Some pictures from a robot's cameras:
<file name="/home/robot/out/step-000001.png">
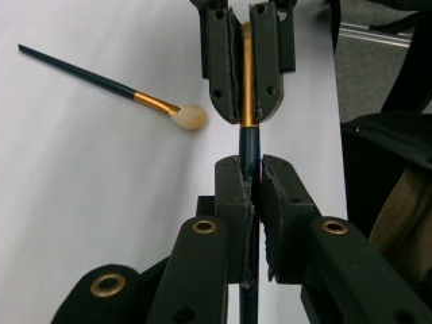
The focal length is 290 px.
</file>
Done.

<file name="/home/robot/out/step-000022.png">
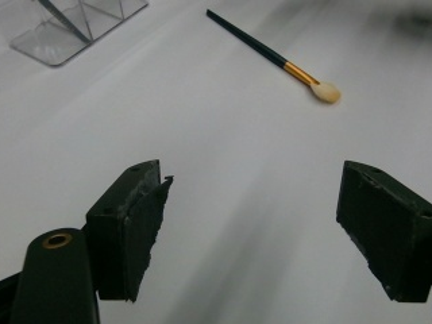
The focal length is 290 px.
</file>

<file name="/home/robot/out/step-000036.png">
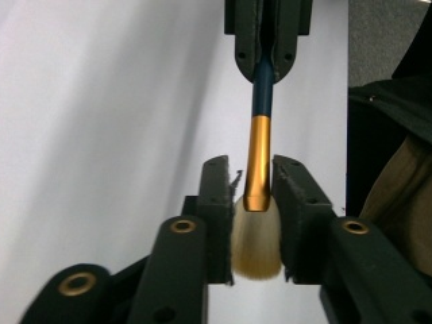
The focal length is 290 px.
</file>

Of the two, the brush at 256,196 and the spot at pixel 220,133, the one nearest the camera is the brush at 256,196.
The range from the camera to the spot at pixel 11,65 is 23 cm.
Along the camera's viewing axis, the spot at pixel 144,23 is 24 cm out.
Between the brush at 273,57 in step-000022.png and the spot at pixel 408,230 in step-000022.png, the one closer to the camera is the spot at pixel 408,230 in step-000022.png.
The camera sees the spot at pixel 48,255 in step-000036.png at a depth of 19 cm.
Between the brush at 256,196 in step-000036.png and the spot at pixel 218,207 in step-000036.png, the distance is 2 cm.
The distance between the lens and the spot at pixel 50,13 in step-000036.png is 24 cm.
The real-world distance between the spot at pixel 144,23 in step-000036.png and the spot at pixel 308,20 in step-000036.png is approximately 17 cm.
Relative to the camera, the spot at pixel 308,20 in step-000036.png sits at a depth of 12 cm.
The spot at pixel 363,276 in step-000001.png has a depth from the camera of 5 cm.
